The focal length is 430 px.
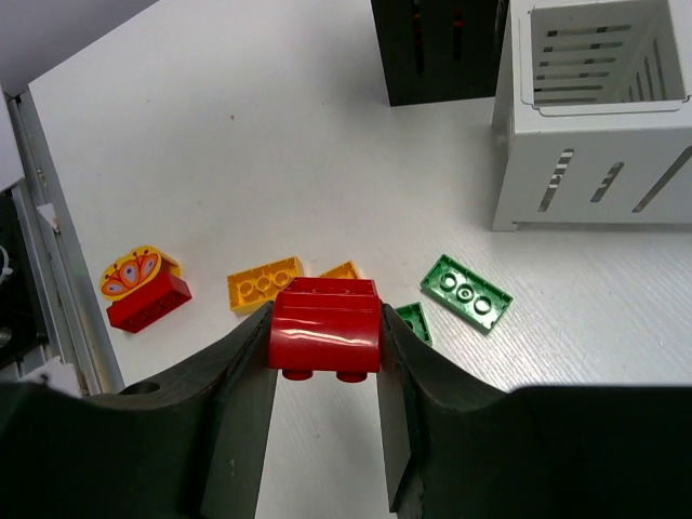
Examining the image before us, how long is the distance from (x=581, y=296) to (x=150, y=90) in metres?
0.51

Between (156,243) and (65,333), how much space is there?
0.13 meters

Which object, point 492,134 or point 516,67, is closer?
point 516,67

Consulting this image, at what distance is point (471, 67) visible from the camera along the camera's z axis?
0.36m

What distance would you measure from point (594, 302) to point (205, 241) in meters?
0.34

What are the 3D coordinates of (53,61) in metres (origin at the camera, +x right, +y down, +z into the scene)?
(-0.408, -0.285, 0.583)

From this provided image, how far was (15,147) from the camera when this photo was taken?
503 millimetres

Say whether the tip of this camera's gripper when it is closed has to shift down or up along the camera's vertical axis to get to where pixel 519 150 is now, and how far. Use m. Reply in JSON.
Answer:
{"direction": "up", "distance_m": 0.084}

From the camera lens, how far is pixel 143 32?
54.3cm

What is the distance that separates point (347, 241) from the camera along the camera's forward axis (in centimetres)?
37.7

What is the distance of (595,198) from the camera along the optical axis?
0.940ft

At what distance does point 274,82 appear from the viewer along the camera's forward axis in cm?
46.2

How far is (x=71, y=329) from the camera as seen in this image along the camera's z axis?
42.1cm

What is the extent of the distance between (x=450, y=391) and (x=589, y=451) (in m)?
0.05

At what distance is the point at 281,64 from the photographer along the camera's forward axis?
46.9 centimetres

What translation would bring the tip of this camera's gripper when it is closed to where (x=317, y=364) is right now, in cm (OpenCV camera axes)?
(-0.2, 1.1, -3.0)

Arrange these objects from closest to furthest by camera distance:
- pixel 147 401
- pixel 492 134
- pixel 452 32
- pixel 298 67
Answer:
pixel 147 401, pixel 452 32, pixel 492 134, pixel 298 67

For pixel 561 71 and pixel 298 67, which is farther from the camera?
pixel 298 67

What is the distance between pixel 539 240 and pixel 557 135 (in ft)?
0.41

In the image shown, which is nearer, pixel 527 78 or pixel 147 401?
pixel 147 401

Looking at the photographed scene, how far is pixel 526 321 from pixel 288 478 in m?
0.22

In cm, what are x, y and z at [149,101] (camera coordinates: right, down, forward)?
(-23.2, -19.4, 49.5)

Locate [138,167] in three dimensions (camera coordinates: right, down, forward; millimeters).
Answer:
(-228, -109, 463)

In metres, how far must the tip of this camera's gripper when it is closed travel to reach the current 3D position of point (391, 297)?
0.21

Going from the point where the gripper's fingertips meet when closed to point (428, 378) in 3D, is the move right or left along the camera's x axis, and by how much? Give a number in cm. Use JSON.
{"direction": "right", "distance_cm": 2.3}

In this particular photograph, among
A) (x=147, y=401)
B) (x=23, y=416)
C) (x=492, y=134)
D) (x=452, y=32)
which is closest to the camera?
(x=23, y=416)

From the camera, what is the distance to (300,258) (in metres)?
0.38
